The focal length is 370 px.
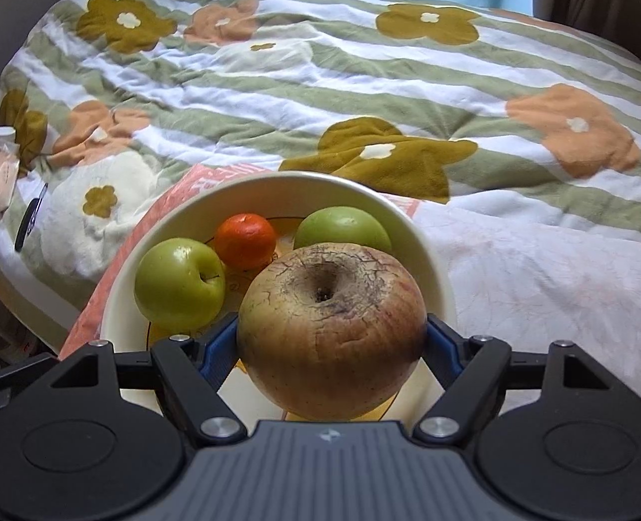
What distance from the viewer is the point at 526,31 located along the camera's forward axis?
0.742 meters

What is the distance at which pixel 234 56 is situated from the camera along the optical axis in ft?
2.627

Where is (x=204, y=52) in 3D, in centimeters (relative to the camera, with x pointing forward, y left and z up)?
(84.6, 31.2, 54.5)

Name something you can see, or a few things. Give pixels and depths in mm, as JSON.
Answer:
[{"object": "white cloth", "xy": [574, 284], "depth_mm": 215}, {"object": "green apple", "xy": [179, 284], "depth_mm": 191}, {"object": "bowl", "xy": [434, 264], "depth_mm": 200}, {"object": "big wrinkled russet apple", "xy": [331, 324], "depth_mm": 108}]

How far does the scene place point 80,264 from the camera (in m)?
0.521

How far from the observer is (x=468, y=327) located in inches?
8.36

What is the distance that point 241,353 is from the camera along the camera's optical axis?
11.9 cm

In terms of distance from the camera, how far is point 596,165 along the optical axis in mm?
515

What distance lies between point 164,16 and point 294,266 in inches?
48.20

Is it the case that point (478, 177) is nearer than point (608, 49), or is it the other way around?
point (478, 177)

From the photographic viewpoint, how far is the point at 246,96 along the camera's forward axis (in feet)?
2.299

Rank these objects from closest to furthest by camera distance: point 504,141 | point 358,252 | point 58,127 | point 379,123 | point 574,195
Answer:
point 358,252, point 574,195, point 504,141, point 379,123, point 58,127

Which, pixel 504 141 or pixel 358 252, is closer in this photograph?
pixel 358 252

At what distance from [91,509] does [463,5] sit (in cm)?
122.5

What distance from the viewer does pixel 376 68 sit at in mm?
706

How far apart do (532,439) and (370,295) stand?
0.070 m

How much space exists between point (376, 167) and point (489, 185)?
6.85 inches

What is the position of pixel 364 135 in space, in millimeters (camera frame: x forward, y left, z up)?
(593, -74, 206)
